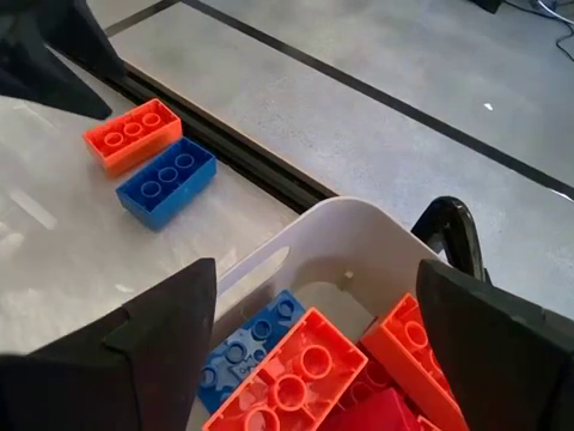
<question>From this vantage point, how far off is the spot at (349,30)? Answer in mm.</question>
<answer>About 2088 mm</answer>
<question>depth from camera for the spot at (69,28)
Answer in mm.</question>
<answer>About 257 mm</answer>
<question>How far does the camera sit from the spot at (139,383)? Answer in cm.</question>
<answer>About 6.3 cm</answer>
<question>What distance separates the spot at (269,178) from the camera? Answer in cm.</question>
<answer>About 28.8 cm</answer>
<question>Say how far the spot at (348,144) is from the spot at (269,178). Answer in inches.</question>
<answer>About 52.5 in</answer>
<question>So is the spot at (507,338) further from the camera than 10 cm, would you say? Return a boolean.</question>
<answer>False</answer>
